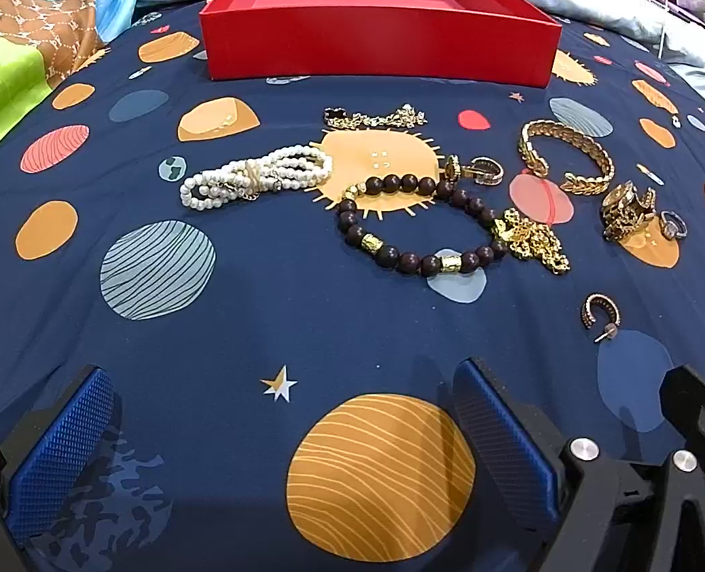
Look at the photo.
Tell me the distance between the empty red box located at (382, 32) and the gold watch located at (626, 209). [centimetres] 17.2 centimetres
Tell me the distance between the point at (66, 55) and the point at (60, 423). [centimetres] 36.7 centimetres
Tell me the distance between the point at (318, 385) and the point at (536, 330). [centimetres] 8.1 centimetres
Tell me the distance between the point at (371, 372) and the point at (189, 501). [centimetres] 6.8 centimetres
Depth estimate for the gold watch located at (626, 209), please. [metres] 0.170 metres
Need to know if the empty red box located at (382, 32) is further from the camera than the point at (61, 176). yes
